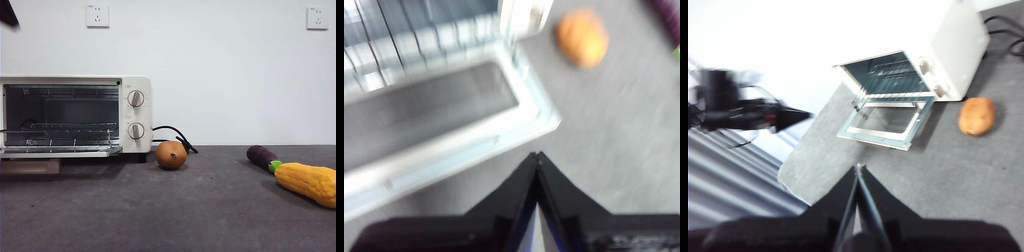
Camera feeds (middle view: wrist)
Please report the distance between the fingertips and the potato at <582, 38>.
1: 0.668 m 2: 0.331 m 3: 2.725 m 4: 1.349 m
2
